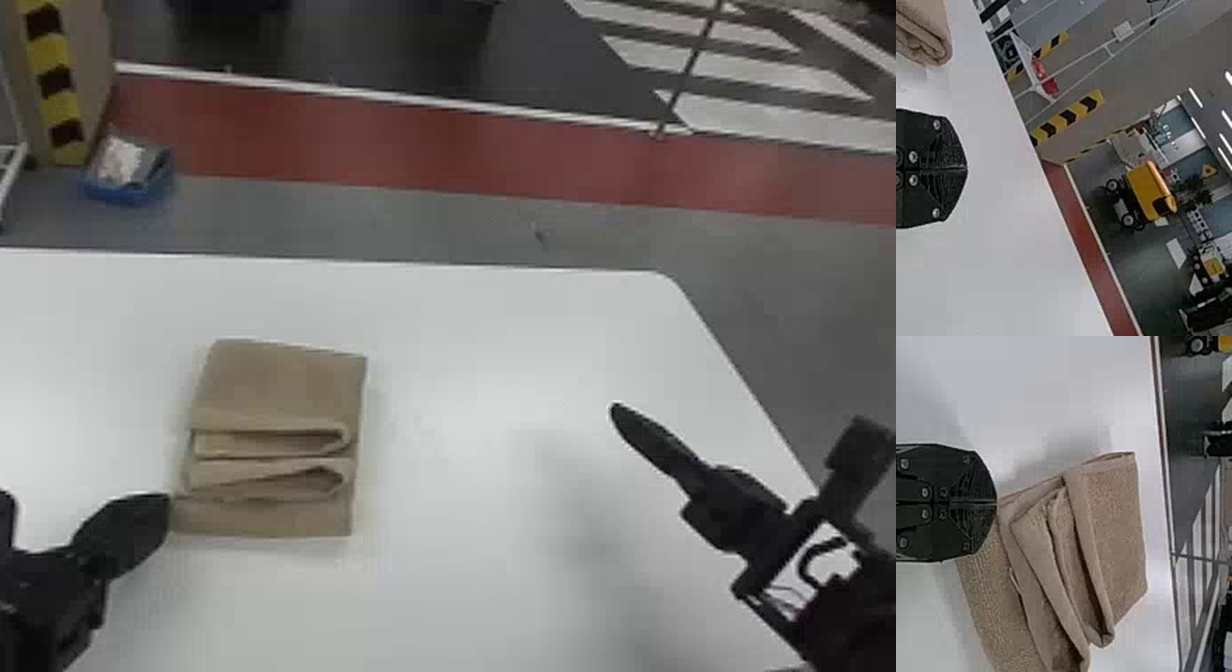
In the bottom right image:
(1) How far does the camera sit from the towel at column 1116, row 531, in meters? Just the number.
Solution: 0.317
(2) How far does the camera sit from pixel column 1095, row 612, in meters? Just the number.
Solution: 0.295
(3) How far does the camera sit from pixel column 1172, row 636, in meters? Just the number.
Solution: 0.706
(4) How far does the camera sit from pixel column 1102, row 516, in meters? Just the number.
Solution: 0.296
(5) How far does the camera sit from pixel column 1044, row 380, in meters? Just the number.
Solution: 0.267
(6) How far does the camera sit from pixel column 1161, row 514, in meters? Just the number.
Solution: 0.562
